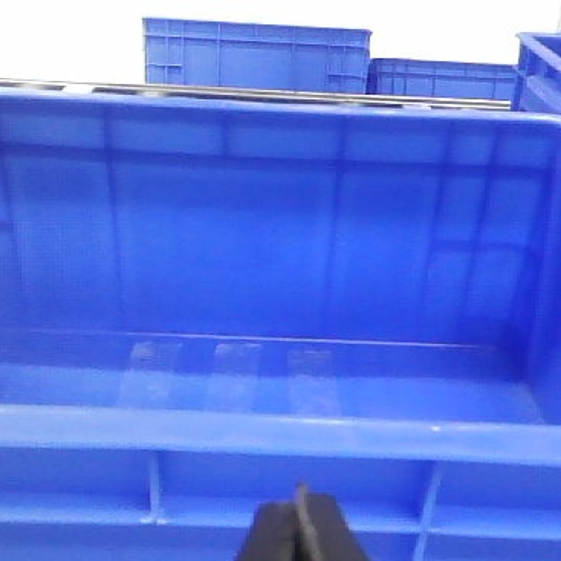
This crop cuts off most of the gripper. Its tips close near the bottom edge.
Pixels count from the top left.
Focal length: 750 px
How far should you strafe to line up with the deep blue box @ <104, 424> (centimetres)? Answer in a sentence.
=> The side offset from the fingertips to the deep blue box @ <104, 424> works out to 4.1 cm left.
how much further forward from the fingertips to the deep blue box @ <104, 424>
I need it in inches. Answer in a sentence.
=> Looking down the gripper's axis, the fingertips are behind the deep blue box @ <104, 424> by 1.9 in.
